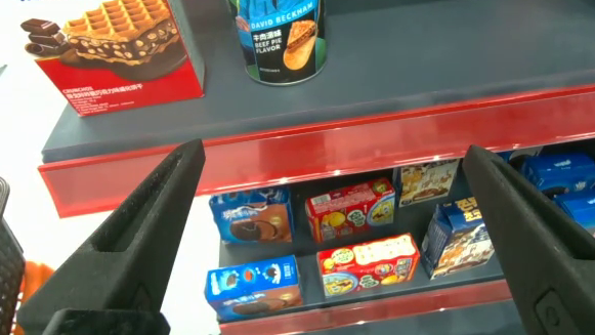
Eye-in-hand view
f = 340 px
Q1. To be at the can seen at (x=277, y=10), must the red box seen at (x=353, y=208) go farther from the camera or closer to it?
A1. closer

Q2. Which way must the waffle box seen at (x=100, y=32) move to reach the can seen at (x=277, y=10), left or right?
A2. right

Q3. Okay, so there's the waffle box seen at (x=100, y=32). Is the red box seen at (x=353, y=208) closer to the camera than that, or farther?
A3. farther

